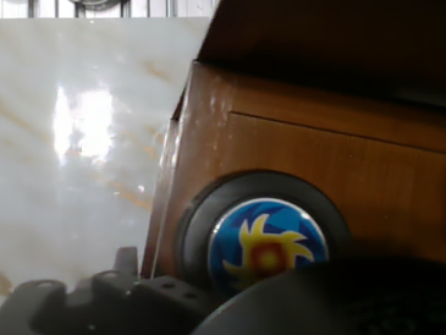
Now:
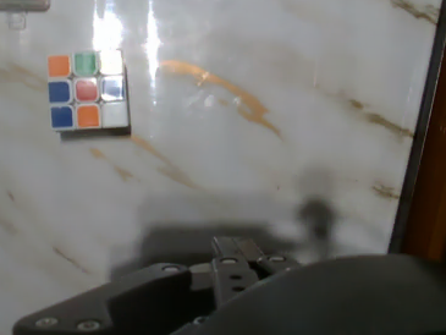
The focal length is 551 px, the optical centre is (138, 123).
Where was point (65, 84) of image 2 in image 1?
out of view
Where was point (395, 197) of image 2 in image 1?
out of view
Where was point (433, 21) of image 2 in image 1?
[150, 208]
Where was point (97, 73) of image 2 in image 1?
out of view
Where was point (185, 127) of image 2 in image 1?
out of view
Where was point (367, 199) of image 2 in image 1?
out of view
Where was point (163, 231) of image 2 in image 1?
out of view
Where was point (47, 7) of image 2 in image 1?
out of view
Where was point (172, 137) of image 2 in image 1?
out of view
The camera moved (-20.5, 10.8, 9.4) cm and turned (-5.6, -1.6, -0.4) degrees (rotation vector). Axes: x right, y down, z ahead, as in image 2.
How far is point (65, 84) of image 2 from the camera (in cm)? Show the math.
Same point in image 1: out of view, so can't triangulate
Depth by eye ≈ 38.3 cm
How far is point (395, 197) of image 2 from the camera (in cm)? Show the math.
Same point in image 1: out of view, so can't triangulate
Depth by eye ≈ 43.6 cm
